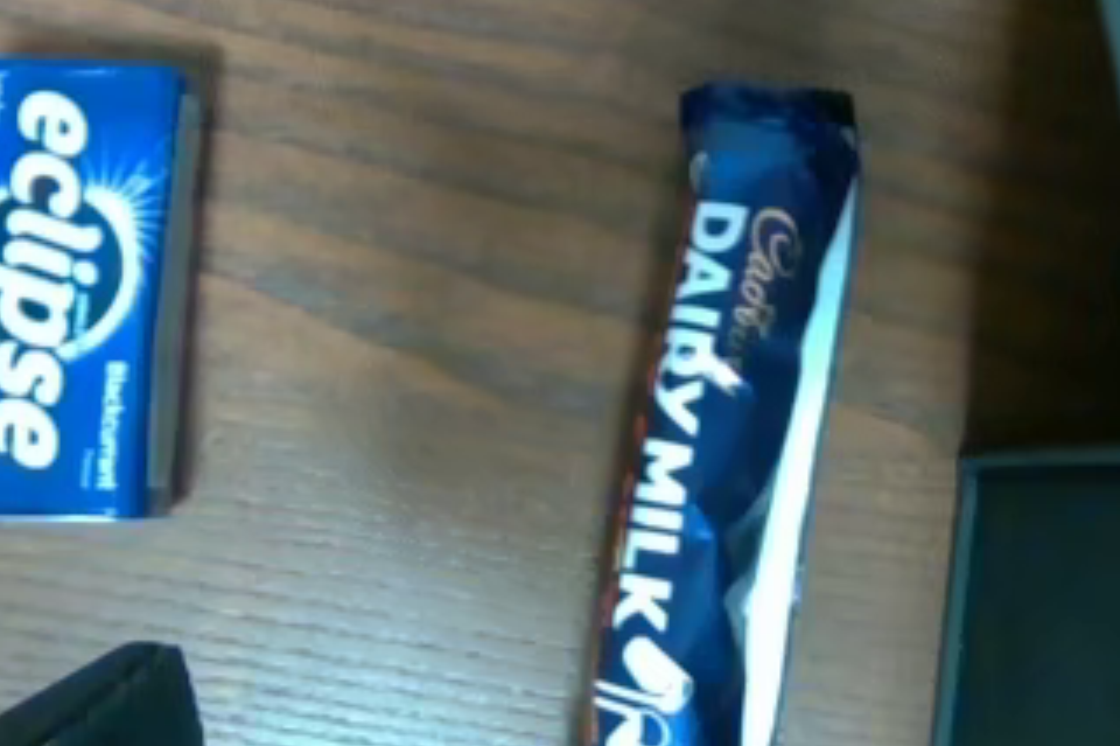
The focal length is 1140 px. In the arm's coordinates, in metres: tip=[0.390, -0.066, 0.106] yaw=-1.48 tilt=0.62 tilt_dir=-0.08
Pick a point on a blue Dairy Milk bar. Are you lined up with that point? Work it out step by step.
Blue Dairy Milk bar: at (719, 499)
Going straight down, the gripper lands at: (571, 587)
Gap right in the image ≈ 0.023 m
Gap up in the image ≈ 0.016 m
Image right, in the arm's axes = (cos(yaw), sin(yaw)) = (cos(-1.48), sin(-1.48)) = (0.091, -0.996)
Image up, in the arm's axes = (-sin(yaw), cos(yaw)) = (0.996, 0.091)
Move = gap right * image right + gap up * image up = 0.023 * (0.091, -0.996) + 0.016 * (0.996, 0.091) = (0.018, -0.021) m
New position = tip + move = (0.390, -0.066) + (0.018, -0.021) = (0.408, -0.087) m
Distance to move = sqrt(0.018^2 + (-0.021)^2) = 0.028 m
Lined up (within 0.02 m)? 0.028 >= 0.02, so no
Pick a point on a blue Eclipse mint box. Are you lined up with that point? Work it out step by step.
Blue Eclipse mint box: at (57, 285)
Going straight down, the gripper lands at: (571, 587)
Gap right in the image ≈ -0.086 m
Gap up in the image ≈ 0.049 m
Image right, in the arm's axes = (cos(yaw), sin(yaw)) = (cos(-1.48), sin(-1.48)) = (0.091, -0.996)
Image up, in the arm's axes = (-sin(yaw), cos(yaw)) = (0.996, 0.091)
Move = gap right * image right + gap up * image up = -0.086 * (0.091, -0.996) + 0.049 * (0.996, 0.091) = (0.041, 0.090) m
New position = tip + move = (0.390, -0.066) + (0.041, 0.090) = (0.431, 0.024) m
Distance to move = sqrt(0.041^2 + 0.090^2) = 0.099 m
Lined up (within 0.02 m)? 0.099 >= 0.02, so no
